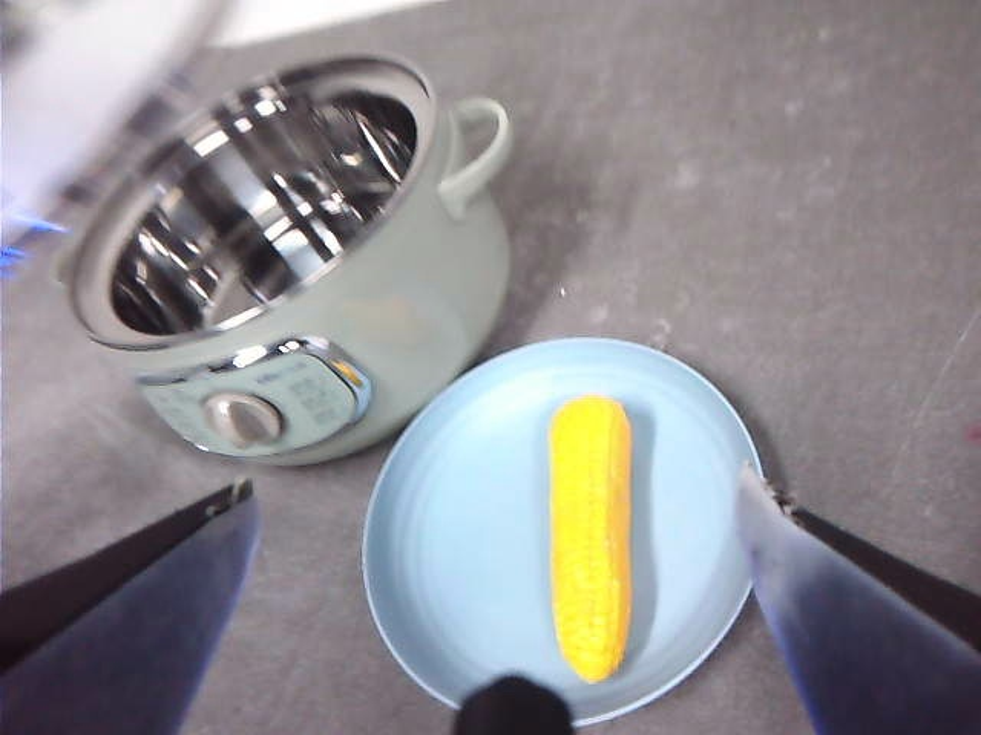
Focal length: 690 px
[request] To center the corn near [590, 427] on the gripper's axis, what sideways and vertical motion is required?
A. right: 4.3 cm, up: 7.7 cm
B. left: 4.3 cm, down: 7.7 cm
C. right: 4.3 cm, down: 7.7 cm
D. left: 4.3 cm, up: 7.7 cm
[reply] C
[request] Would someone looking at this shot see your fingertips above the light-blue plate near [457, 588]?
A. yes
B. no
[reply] A
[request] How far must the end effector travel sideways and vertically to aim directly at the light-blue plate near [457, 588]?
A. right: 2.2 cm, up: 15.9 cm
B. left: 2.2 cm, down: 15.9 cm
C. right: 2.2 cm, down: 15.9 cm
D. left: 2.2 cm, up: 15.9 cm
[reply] B
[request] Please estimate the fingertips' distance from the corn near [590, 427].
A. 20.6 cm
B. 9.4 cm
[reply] A
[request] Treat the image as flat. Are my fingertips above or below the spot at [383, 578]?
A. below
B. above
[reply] B
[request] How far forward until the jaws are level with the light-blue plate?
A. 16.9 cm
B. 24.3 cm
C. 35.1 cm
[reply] A
